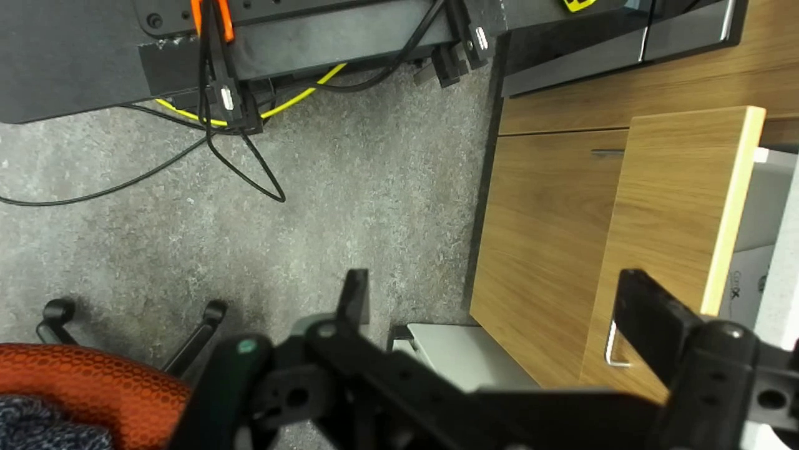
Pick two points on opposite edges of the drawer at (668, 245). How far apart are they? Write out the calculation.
True size ~ 14.1 cm
Edge pixels: (608, 231), (730, 260)
Size in pixels = sqrt((730 - 608)**2 + (260 - 231)**2) = 125 px
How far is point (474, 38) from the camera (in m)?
0.426
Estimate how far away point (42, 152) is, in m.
1.052
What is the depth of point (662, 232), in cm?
47.7
